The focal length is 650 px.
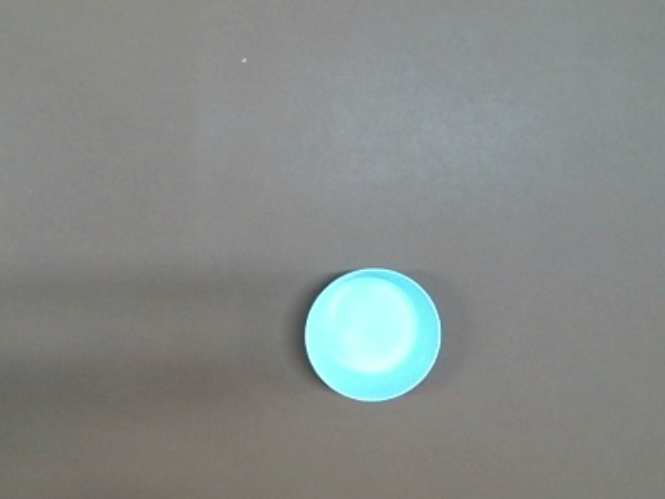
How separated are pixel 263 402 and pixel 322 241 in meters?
0.17

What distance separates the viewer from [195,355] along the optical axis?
0.62 metres

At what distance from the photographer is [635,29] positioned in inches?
24.10

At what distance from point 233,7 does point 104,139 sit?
0.556ft

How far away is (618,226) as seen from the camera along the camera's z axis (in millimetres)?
627

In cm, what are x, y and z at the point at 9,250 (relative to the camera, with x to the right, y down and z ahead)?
(-31.2, 0.1, 60.2)

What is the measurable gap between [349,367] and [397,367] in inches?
1.78

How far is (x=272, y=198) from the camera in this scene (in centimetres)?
61.0

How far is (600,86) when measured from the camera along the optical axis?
615mm

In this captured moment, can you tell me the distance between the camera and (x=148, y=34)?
59.2 centimetres

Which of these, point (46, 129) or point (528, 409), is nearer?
point (46, 129)

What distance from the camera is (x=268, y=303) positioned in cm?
61.8

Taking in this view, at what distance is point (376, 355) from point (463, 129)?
22.4cm

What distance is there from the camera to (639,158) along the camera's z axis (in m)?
0.62

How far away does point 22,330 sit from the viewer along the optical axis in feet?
2.00

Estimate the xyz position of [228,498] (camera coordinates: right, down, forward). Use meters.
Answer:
(-0.104, 0.250, 0.630)

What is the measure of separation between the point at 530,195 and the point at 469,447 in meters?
0.25

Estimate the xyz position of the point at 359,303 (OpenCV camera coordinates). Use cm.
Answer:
(2.4, 5.1, 60.7)

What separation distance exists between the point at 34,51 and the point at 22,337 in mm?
272
